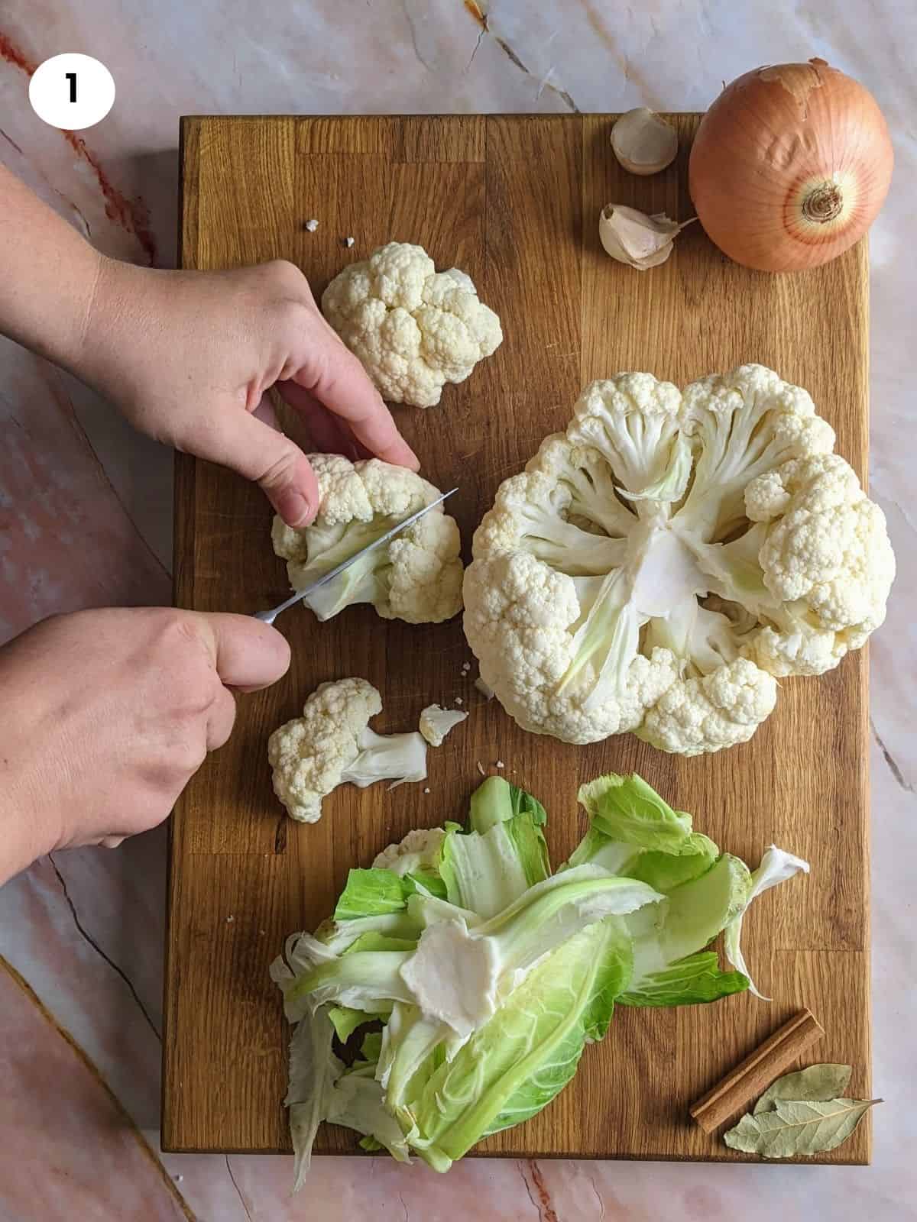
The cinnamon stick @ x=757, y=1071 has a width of 1.5 centimeters.
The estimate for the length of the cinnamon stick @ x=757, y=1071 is 6.7 centimeters.
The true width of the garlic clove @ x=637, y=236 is 2.4 centimeters.
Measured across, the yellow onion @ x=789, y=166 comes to 8.7 centimeters.
